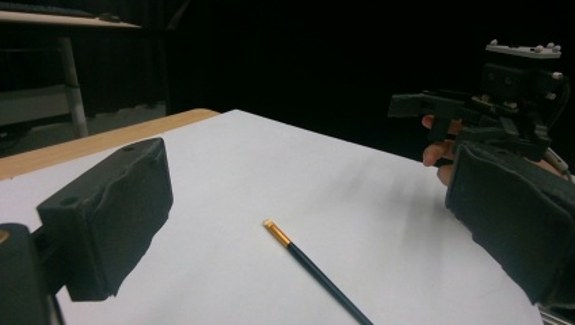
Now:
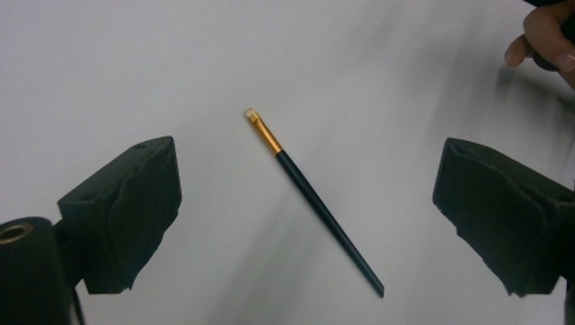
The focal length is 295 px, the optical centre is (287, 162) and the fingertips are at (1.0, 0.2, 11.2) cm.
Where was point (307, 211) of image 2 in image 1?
[313, 284]
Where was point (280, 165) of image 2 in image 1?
[290, 253]
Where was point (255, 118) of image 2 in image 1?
[271, 224]
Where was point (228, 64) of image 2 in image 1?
[250, 197]
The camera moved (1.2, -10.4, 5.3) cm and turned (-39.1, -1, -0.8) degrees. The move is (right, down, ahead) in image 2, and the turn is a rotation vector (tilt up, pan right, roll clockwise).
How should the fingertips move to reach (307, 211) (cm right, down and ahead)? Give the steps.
In image 1: (313, 284)
Lens distortion: small
Without the rotation = (313, 284) rotated by (39.1, 1, 0.8) degrees = (317, 74)
Shift in y = 74 - 211 = -137 px
Pixels from centre = 74 - 162 = -88 px
Depth = (focal length · move down - pixels from centre · move ahead) / shift = (295 · (-10.4) - (-88) · 5.3) / (-137) = (-3068 - (-466.4)) / (-137) = -2601.6 / (-137) = 19.0 cm
Right of the camera = (x - centre x) · depth / focal length = (307 - 287) · 19.0 / 295 = 1.3 cm
Down from the camera = (y - centre y) · depth / focal length = (211 - 162) · 19.0 / 295 = 3.2 cm
Offset = (right, down, depth) - fingertips = (1.3, 3.2, 19.0) - (1.0, 0.2, 11.2) = (0.3, 3.0, 7.8) cm
Is that point where the fingertips would close? no
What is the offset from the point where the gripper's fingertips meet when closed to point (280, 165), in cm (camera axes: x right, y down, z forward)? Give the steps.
In image 1: (290, 253)
Lens distortion: small
Without the rotation = (290, 253) rotated by (39.1, 1, 0.8) degrees = (296, 43)
Shift in y = 43 - 165 = -122 px
Pixels from centre = 43 - 162 = -119 px
Depth = (focal length · move down - pixels from centre · move ahead) / shift = (295 · (-10.4) - (-119) · 5.3) / (-122) = (-3068 - (-630.7)) / (-122) = -2437.3 / (-122) = 20.0 cm
Right of the camera = (x - centre x) · depth / focal length = (280 - 287) · 20.0 / 295 = -0.5 cm
Down from the camera = (y - centre y) · depth / focal length = (165 - 162) · 20.0 / 295 = 0.2 cm
Offset = (right, down, depth) - fingertips = (-0.5, 0.2, 20.0) - (1.0, 0.2, 11.2) = (-1.5, 0.0, 8.8) cm
Is that point where the fingertips would close? no
